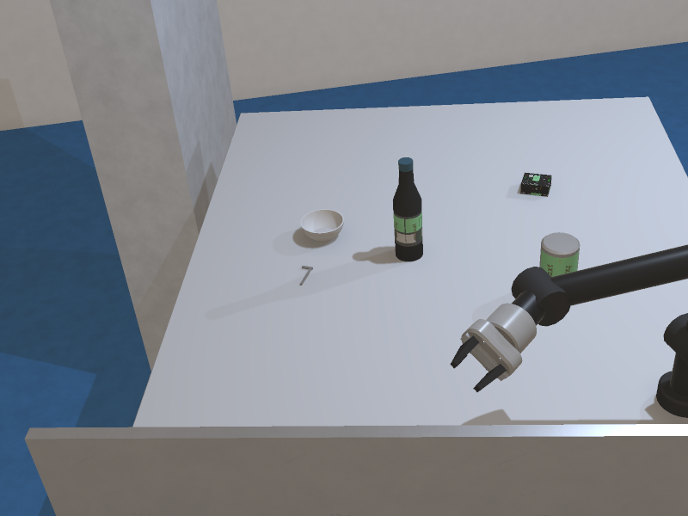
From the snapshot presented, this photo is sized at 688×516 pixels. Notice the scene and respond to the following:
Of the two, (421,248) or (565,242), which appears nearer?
(565,242)

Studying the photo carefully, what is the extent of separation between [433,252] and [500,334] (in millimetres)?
625

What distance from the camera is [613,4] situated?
4696 millimetres

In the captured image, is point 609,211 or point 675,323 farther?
point 609,211

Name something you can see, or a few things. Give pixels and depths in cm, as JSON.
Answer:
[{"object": "bottle", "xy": [408, 215], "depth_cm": 183.7}, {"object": "can", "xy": [559, 254], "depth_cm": 171.0}]

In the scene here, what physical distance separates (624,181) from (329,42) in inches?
108.89

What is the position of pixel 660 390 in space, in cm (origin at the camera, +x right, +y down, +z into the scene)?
(53.6, 22.3, 150.1)

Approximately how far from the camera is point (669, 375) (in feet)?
4.999

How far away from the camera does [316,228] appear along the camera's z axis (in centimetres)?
202.8

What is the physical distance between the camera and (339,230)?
6.470 feet

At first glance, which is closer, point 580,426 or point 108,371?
point 580,426

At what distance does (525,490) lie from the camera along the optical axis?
1.175m

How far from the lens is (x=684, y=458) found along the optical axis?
3.676ft

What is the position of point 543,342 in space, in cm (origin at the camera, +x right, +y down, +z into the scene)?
(37.5, 15.9, 166.6)

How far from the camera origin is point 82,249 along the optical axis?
3657mm

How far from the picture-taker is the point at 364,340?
1711mm

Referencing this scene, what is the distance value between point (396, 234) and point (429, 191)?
0.940 ft

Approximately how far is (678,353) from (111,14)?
1.549 metres
